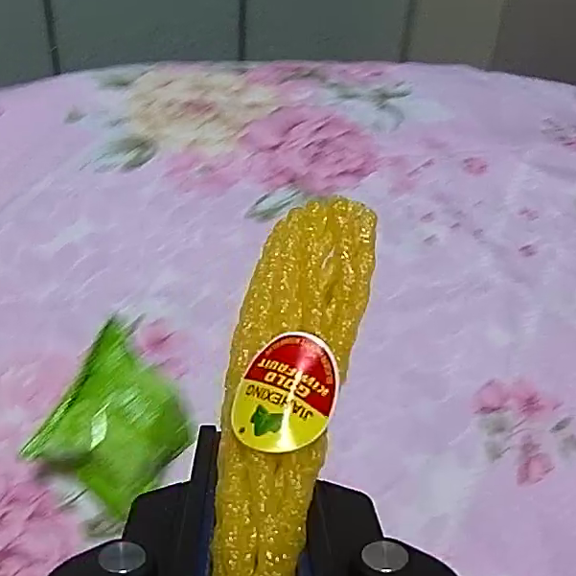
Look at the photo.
Query: Relative to the green packet, is the pink flowery cloth near (550,410) on the left or the right in the image?
Result: right
Query: Do you think the green packet is too wide for the gripper fingers if they open to 0.02 m? Return a boolean.
Result: true
